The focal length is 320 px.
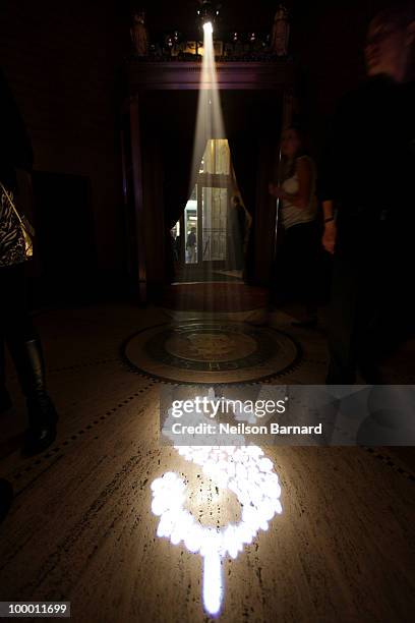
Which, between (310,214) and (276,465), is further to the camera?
(310,214)

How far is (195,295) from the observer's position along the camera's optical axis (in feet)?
12.5

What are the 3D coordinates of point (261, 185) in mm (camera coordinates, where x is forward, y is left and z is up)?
(4258, -733, 1691)

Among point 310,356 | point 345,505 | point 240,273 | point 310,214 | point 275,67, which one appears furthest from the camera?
point 240,273

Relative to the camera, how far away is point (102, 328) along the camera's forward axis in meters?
2.59

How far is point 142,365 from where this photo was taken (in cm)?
185

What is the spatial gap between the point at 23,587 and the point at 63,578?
8 cm

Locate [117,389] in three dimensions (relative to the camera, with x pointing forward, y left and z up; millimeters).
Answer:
(1590, 452, -391)

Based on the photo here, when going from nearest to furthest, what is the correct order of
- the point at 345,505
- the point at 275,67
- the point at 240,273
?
1. the point at 345,505
2. the point at 275,67
3. the point at 240,273

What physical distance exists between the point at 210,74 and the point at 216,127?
1.10 m

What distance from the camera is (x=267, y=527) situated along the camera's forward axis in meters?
0.85

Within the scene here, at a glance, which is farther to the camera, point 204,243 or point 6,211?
point 204,243

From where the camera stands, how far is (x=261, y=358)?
77.4 inches

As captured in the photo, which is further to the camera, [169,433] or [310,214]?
[310,214]

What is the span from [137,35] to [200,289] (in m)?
2.68

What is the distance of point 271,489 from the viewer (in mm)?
980

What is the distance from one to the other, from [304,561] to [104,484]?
61 centimetres

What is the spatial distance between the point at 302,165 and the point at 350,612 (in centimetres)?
231

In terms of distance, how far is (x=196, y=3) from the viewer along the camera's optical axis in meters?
3.56

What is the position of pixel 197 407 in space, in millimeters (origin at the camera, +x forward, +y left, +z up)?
(1442, 44, -438)

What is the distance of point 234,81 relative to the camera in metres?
2.99

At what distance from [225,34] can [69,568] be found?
4.52m

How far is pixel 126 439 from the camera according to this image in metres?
1.21
